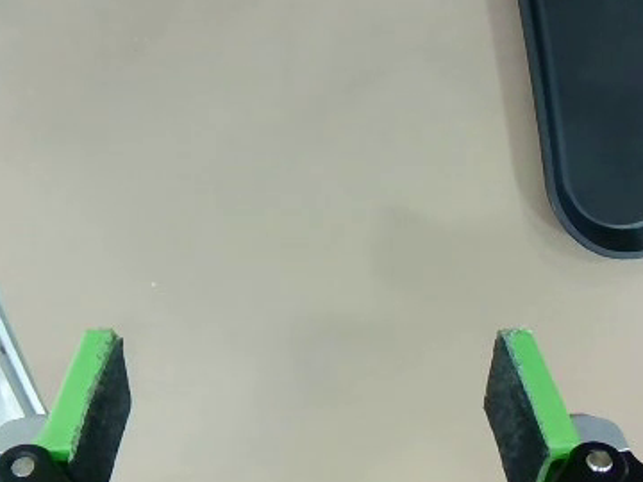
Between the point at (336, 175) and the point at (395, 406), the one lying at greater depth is the point at (395, 406).
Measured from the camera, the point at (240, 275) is 13.8 in away.
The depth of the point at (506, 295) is 14.3 in.
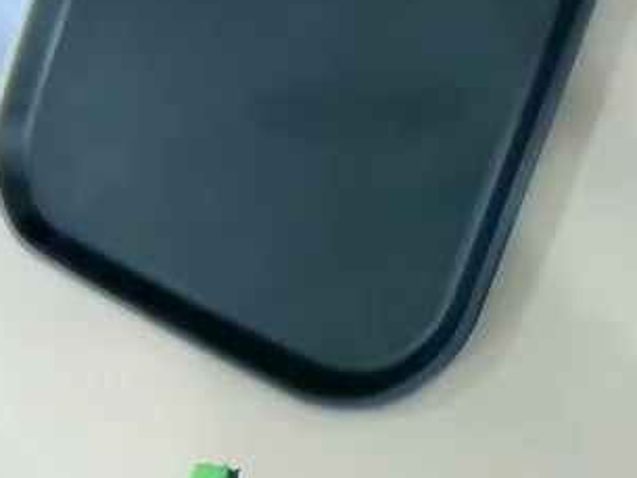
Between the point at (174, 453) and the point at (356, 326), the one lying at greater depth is the point at (174, 453).
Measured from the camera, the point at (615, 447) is 9.8 in away.
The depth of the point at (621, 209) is 9.7 in.
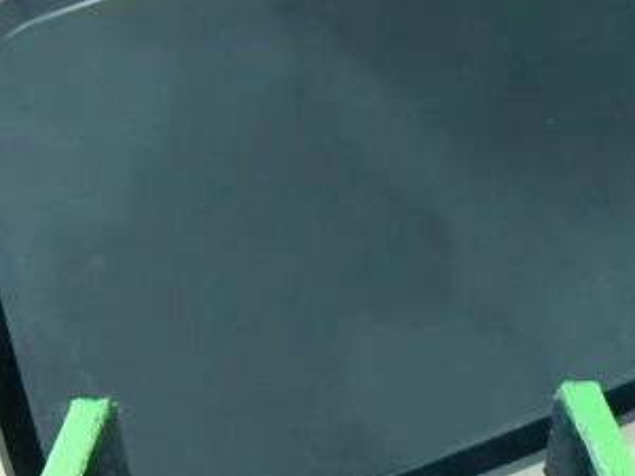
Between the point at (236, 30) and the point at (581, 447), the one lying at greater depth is the point at (236, 30).
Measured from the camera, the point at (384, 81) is 12.7 in away.
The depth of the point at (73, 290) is 12.1 in.
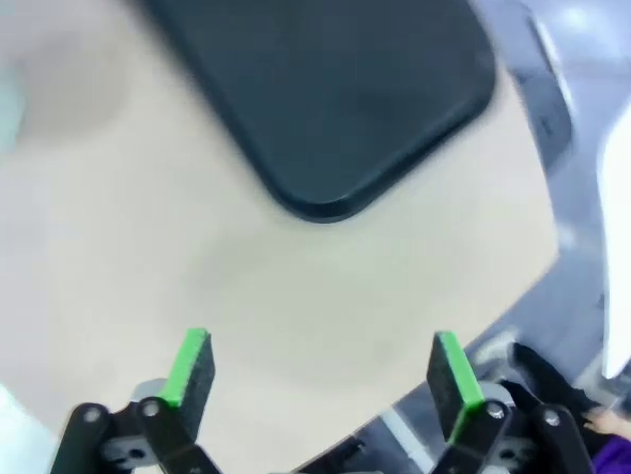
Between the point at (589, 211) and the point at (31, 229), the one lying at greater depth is the point at (589, 211).
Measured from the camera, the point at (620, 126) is 18.3 in away.
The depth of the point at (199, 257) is 11.6 in.
